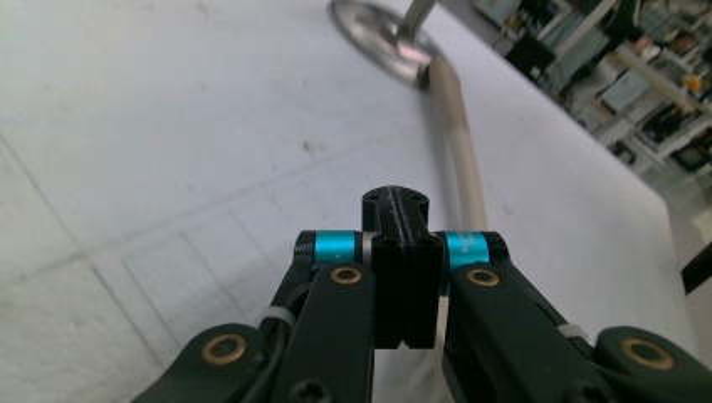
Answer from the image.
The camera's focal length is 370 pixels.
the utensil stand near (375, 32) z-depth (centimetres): 32.0
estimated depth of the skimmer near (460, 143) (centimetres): 23.1
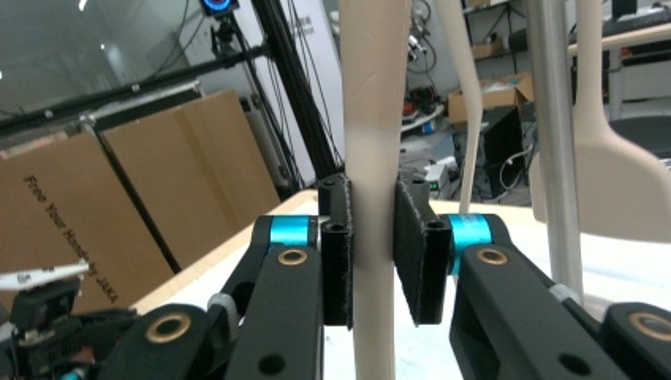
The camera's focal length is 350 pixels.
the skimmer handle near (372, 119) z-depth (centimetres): 8.0
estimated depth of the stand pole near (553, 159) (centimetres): 20.0
